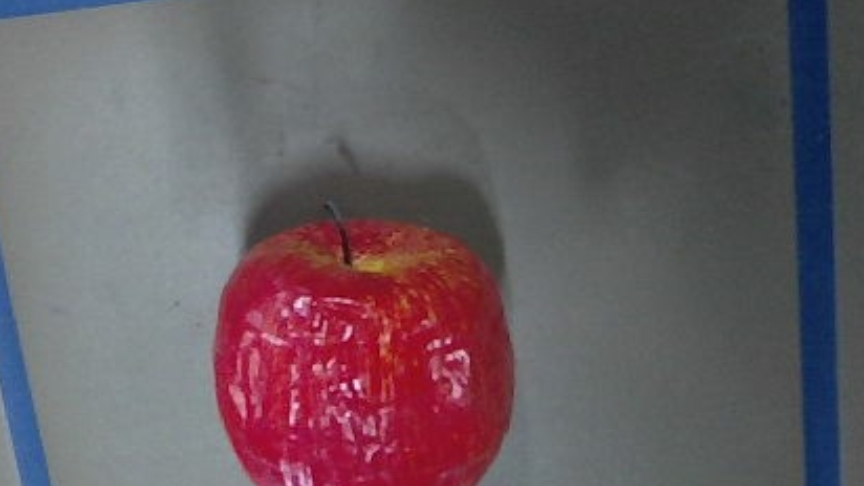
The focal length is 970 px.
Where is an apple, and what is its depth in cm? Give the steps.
Location: (363, 369)
Edges: (214, 373), (512, 373)
Apparent size = 512 - 214 = 298 px
Real size ≈ 7.3 cm
Distance from the camera = focal length · real size / apparent size = 970 · 7.3 / 298 = 23.8 cm
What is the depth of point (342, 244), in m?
0.25
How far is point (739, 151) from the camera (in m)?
0.27
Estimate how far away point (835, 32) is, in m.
0.26
